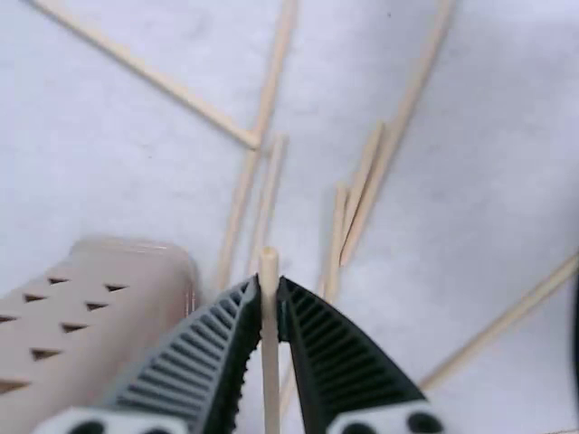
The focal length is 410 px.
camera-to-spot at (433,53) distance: 7.0 inches.
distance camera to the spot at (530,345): 8.8 inches.
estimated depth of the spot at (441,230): 8.1 inches.
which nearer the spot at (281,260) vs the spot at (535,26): The spot at (535,26).
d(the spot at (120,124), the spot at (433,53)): 5.9 inches.
